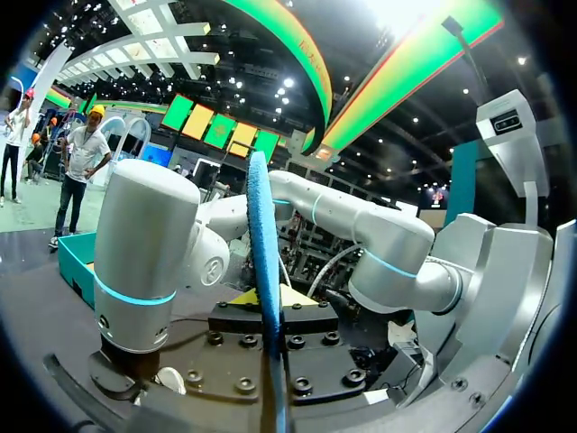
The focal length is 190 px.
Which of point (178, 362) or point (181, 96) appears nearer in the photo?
point (178, 362)

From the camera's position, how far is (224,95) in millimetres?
5656

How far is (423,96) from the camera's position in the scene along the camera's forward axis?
299.0 cm

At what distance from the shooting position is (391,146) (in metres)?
5.513

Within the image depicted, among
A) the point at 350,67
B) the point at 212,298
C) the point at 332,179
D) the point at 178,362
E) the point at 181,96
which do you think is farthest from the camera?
the point at 181,96

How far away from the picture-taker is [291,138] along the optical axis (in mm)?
6683

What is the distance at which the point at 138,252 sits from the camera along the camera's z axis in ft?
0.379

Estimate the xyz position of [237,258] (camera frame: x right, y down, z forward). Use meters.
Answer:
(-0.912, 0.872, 3.786)

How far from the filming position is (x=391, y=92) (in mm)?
3018

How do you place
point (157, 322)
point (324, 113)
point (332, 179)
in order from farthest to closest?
1. point (324, 113)
2. point (332, 179)
3. point (157, 322)

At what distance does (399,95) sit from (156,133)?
8099mm

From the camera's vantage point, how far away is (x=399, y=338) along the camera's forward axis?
1.436m

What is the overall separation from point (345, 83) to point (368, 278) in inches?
209.88

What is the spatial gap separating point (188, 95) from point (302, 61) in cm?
512.2

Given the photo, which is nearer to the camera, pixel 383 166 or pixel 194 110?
pixel 194 110

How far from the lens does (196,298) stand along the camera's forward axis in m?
0.715

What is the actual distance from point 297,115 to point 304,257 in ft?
17.153

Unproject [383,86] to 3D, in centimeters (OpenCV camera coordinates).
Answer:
(219.7, -280.5, 298.2)

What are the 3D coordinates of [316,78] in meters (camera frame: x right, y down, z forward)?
(0.839, -3.292, 3.677)

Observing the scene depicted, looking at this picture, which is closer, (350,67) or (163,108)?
(350,67)

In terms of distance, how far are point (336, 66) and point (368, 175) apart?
14.674ft

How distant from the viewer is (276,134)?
663.8cm

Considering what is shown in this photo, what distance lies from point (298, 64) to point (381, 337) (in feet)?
17.884
